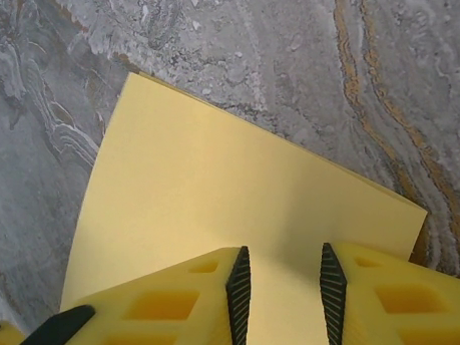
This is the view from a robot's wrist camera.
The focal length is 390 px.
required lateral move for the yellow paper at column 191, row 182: left
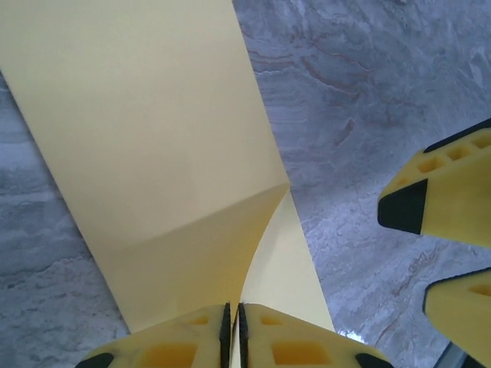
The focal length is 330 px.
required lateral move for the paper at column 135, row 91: left
